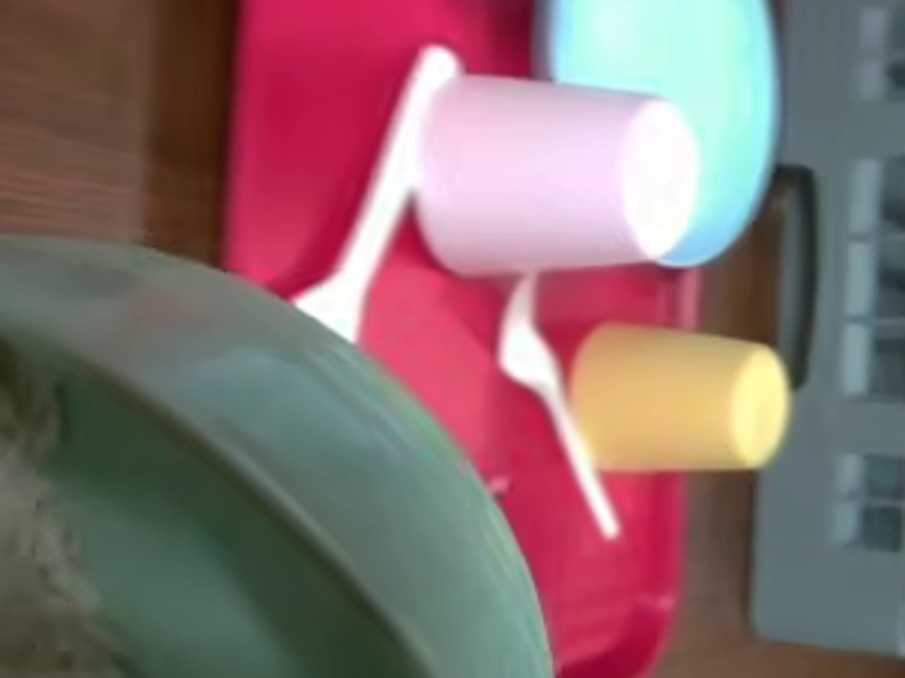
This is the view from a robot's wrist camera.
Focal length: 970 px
To move the yellow cup toward the middle of the image, do I slide it left or right? Left
Is the yellow cup more or less of a hazard to an arm working on the right side of the view than to one on the left? More
